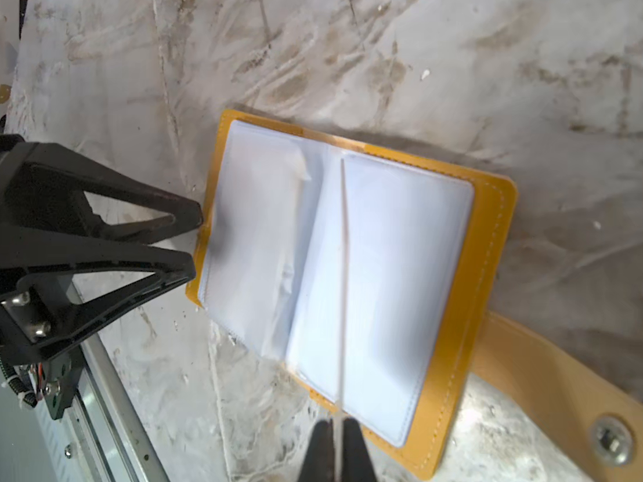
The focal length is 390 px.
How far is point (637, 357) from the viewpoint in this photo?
0.106 m

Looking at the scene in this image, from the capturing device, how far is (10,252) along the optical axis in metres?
0.153

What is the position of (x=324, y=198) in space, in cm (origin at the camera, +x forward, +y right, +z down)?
(16.4, 0.2, -1.7)

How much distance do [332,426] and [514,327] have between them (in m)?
0.068

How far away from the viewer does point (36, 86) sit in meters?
0.423

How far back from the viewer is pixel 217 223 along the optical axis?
207mm

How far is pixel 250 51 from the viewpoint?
205mm

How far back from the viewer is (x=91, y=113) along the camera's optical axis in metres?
0.333

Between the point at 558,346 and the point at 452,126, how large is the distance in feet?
0.249

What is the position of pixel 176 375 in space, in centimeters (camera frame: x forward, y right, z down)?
(25.2, -9.0, 7.7)

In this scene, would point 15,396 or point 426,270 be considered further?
point 15,396

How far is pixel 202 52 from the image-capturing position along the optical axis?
0.232 metres

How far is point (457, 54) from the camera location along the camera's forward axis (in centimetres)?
13.5

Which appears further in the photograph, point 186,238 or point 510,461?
point 186,238

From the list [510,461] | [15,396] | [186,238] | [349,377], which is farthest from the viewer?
[15,396]

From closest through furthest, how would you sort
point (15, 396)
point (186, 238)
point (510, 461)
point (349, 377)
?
point (510, 461), point (349, 377), point (186, 238), point (15, 396)

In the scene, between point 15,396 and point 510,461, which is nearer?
point 510,461

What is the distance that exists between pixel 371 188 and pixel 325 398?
86 millimetres

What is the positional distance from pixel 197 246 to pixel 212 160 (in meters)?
0.046

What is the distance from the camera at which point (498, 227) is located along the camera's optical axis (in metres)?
0.121

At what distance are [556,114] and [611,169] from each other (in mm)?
22

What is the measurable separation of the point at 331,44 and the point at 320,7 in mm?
19

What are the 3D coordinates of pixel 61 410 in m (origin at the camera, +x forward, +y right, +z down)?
(0.352, -0.221, 0.134)
